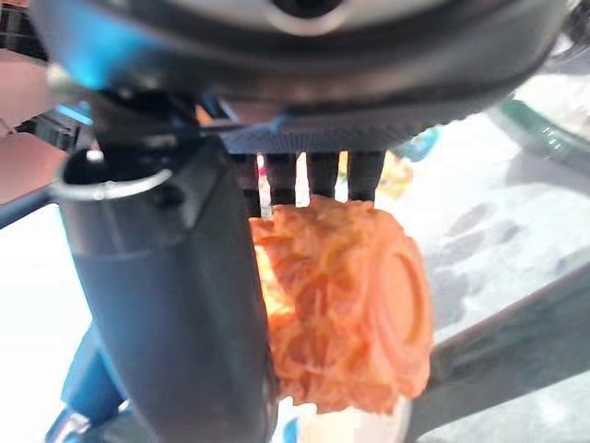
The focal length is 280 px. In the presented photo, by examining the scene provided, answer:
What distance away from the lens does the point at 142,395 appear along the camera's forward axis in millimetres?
61

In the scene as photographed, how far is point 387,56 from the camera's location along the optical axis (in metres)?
0.04

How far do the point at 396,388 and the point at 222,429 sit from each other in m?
0.06

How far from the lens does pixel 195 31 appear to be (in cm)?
4.1

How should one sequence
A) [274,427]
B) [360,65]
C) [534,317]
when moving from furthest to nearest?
1. [534,317]
2. [274,427]
3. [360,65]

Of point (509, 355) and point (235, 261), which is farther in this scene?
point (509, 355)

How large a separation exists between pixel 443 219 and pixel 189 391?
1.290ft

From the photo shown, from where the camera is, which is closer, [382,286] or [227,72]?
[227,72]

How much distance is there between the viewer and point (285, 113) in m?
0.05

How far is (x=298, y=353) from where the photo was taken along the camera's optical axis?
89 mm

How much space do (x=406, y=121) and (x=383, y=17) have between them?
0.068 feet

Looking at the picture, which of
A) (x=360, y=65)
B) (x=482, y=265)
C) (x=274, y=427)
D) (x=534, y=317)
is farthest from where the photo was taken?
(x=482, y=265)

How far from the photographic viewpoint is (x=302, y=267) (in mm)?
97

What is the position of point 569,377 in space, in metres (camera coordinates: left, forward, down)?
(-0.196, 0.191, 0.105)

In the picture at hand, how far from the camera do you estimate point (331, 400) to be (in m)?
0.09

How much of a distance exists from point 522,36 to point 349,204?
0.07m

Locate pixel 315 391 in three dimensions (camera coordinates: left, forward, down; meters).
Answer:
(-0.007, 0.090, 0.053)

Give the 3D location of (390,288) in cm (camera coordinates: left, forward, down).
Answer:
(-3.5, 9.9, 2.1)

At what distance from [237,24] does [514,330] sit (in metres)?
0.30

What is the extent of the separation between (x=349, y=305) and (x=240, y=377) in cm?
4.1

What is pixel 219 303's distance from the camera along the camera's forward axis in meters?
0.06

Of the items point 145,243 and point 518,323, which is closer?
point 145,243

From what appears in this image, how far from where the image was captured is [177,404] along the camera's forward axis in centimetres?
6.3
